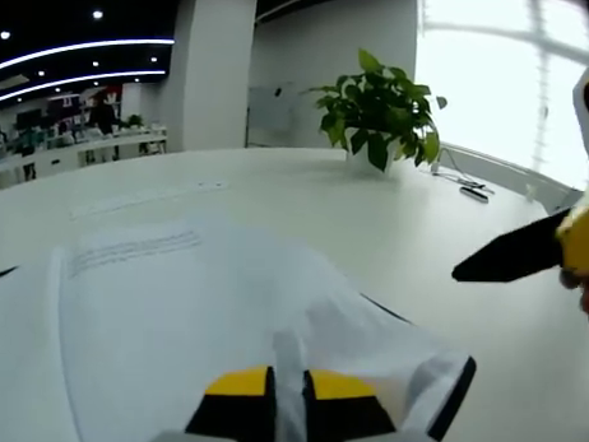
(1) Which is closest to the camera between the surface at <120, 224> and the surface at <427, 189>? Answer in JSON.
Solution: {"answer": "surface at <120, 224>"}
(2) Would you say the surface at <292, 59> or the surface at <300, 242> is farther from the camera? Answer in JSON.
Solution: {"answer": "surface at <292, 59>"}
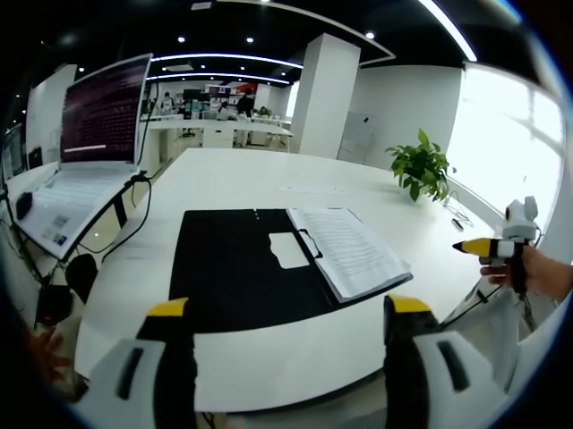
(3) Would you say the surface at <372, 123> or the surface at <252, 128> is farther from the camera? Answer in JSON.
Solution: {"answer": "surface at <372, 123>"}
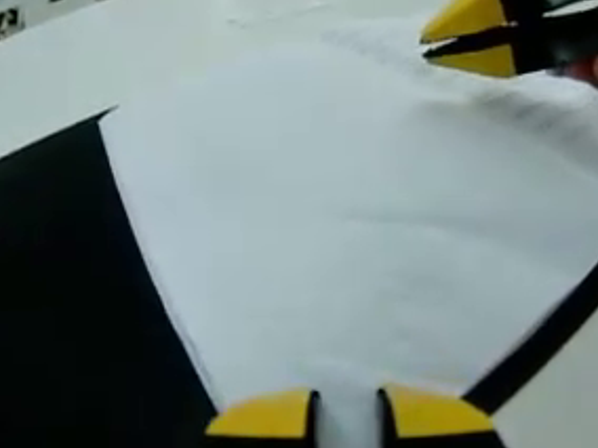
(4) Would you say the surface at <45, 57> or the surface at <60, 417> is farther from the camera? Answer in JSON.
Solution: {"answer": "surface at <45, 57>"}
